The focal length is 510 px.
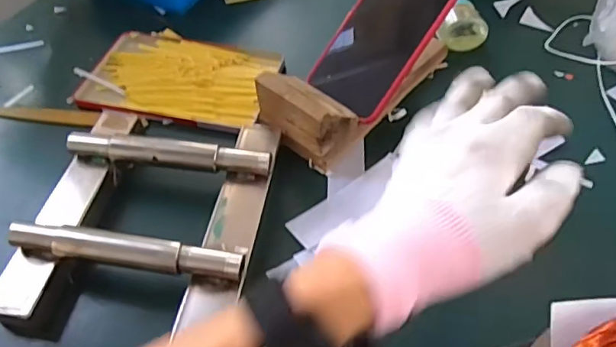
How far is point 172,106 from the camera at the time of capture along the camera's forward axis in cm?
50.4

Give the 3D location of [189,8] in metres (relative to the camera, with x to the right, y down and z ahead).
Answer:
(-0.147, -0.204, 0.612)

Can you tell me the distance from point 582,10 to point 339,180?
35.7 cm

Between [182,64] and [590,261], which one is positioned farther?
[182,64]

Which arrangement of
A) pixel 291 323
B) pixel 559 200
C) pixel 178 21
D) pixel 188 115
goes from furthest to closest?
pixel 178 21
pixel 188 115
pixel 559 200
pixel 291 323

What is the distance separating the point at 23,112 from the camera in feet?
1.738

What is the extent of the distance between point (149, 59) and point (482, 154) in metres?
0.403

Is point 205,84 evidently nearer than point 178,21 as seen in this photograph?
Yes

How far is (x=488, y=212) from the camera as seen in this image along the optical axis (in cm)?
24.3

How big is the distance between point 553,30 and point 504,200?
39.2 cm

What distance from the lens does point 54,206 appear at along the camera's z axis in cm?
41.9

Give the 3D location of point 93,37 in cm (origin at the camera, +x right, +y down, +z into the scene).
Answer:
(-30.0, -19.0, 68.7)

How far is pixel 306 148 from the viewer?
447 millimetres

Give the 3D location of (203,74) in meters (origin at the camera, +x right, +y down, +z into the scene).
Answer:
(-0.111, -0.105, 0.531)

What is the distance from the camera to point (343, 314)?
0.228 metres

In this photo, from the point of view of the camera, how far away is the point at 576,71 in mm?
514

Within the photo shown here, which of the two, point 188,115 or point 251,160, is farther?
point 188,115

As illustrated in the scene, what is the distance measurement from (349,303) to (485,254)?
6.9 centimetres

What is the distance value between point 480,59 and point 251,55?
24.6 cm

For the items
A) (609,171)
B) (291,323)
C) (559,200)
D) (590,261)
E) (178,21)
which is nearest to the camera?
(291,323)

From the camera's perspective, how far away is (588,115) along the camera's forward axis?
1.565 feet

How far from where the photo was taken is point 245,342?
0.220m

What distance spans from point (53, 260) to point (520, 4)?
21.62 inches
